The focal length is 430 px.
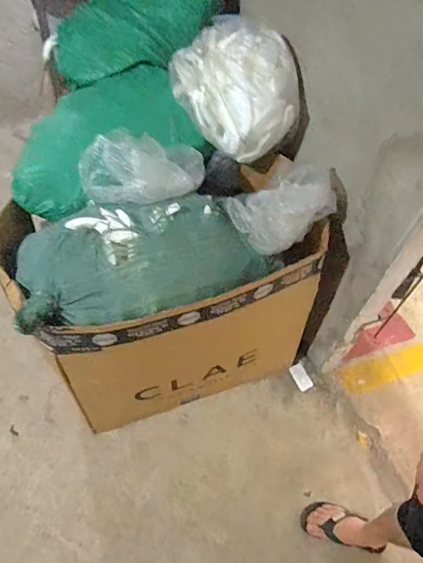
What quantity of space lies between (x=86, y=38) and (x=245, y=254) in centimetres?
92.4

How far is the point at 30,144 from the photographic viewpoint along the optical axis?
1258 mm

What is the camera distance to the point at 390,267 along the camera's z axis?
1.130 m

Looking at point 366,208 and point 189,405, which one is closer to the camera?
point 366,208

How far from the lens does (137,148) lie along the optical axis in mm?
1154

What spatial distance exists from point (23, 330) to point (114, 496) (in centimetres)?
75.0

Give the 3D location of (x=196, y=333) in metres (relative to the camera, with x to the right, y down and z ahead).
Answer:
(-0.057, 0.192, 1.603)

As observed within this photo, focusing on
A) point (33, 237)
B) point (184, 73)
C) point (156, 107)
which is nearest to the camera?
point (33, 237)

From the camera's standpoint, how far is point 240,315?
1623 millimetres

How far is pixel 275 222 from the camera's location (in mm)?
1125

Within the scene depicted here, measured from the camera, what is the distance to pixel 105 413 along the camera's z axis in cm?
151.0

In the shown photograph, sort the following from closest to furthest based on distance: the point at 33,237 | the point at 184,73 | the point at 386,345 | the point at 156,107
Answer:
1. the point at 33,237
2. the point at 184,73
3. the point at 156,107
4. the point at 386,345

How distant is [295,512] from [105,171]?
1.199 metres

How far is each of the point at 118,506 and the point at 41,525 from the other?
23.0cm

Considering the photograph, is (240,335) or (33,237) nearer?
(33,237)

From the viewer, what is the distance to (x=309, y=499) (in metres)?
1.384

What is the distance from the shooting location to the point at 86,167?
3.815 ft

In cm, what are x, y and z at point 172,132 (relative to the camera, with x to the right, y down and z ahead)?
(-12.1, -46.7, 134.7)

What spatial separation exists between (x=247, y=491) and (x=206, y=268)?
0.831m

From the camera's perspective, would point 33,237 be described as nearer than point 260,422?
Yes

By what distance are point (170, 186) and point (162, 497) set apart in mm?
966

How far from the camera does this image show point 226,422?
1530 millimetres

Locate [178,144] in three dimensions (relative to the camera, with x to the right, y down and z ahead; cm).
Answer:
(-10.0, -41.6, 131.2)
